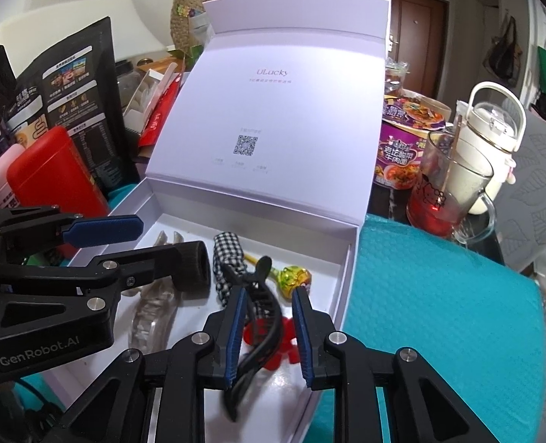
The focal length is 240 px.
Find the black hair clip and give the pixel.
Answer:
[258, 313]

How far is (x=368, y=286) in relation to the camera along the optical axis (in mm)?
194

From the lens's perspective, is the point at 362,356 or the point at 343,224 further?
the point at 343,224

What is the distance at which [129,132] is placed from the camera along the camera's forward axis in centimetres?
26.5

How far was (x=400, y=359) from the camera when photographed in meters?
0.06

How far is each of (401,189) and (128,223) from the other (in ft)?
1.07

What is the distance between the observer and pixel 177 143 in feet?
0.72

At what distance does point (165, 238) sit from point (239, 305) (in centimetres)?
14.6

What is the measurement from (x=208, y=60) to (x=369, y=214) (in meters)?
0.27

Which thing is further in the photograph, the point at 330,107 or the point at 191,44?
the point at 191,44

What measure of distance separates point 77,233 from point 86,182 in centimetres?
15.9

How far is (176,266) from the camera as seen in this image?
0.414 ft

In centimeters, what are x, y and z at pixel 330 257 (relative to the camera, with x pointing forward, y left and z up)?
(20.5, -5.2, -3.2)

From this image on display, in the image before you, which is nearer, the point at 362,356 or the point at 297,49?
the point at 362,356

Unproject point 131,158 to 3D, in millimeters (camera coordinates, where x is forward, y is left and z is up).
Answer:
(285, 201, 92)

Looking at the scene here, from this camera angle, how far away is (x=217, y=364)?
0.219 ft

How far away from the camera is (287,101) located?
0.647 ft

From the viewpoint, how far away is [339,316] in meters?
0.14
